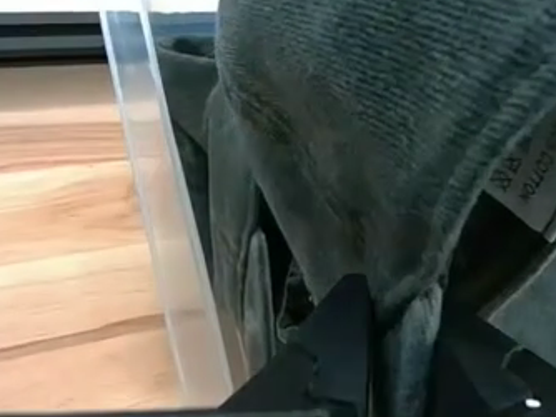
How far away from the fingertips is the inner label at column 551, row 170?

1.6 inches

